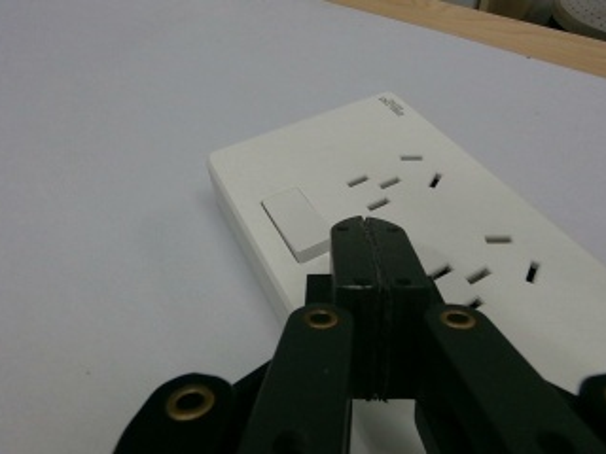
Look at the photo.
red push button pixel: No red push button in this image
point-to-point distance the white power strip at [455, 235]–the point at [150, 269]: 10.8 centimeters
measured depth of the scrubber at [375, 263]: Not in frame
